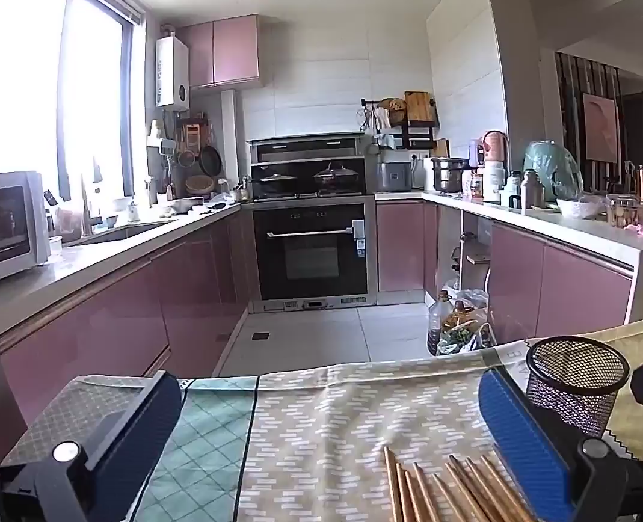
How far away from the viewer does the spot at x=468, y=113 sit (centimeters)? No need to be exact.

Approximately 219 cm.

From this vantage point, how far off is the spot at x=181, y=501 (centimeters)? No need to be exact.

Approximately 24 cm.

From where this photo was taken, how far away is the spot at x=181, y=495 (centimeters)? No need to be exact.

Approximately 24 cm.

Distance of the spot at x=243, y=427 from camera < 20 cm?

No.

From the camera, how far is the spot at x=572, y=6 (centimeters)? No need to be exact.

Approximately 190 cm.

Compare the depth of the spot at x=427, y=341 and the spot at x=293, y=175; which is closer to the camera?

The spot at x=427, y=341.

